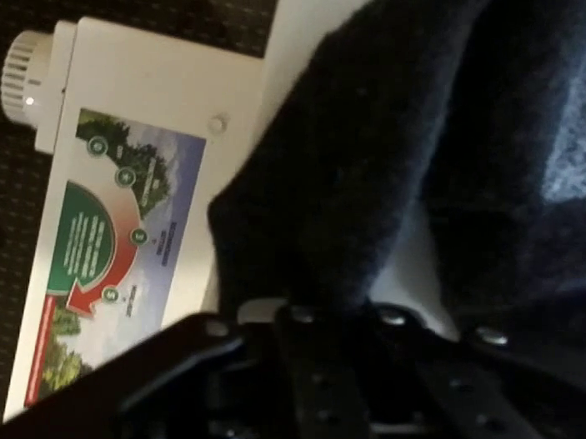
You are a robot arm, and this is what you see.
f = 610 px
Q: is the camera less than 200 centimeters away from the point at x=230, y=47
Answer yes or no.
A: yes
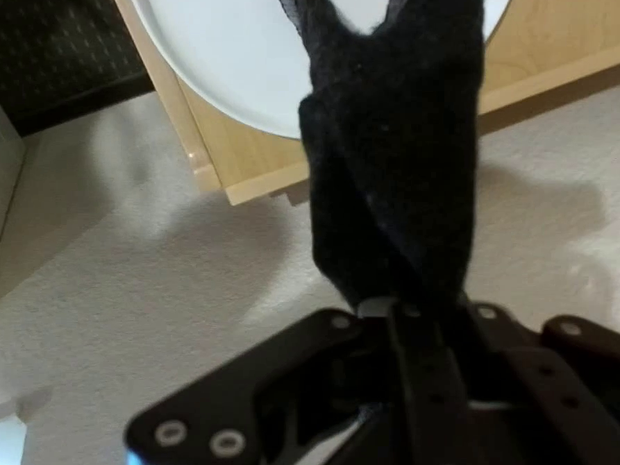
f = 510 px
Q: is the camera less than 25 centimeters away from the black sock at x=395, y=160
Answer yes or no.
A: yes
